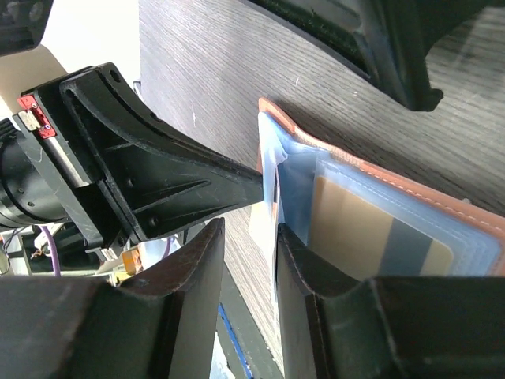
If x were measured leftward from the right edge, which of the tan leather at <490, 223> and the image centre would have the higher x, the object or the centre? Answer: the centre
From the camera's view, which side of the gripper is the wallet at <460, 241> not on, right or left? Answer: left
